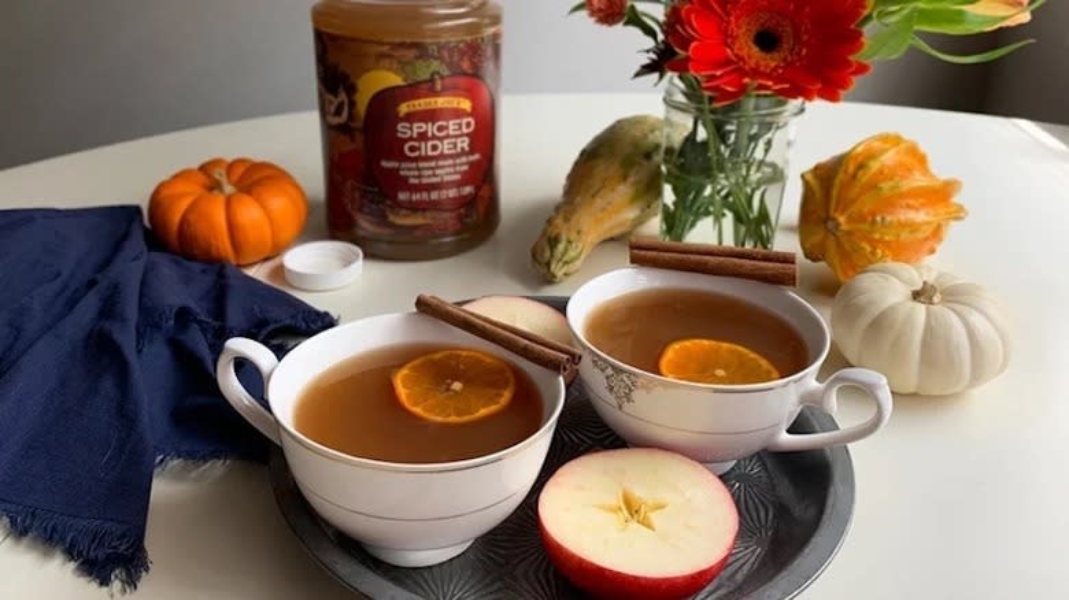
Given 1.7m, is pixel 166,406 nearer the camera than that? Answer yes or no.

yes

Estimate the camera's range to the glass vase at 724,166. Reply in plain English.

Its depth is about 0.784m.

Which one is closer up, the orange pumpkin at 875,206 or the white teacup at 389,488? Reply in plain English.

The white teacup sits closer.

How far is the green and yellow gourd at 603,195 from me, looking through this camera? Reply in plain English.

0.840m from the camera.

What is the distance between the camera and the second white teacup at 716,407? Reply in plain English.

That's 0.628m.

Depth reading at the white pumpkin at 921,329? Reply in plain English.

Looks like 0.726m.

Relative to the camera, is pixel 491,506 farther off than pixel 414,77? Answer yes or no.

no

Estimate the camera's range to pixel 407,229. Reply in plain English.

Roughly 0.839m from the viewpoint.

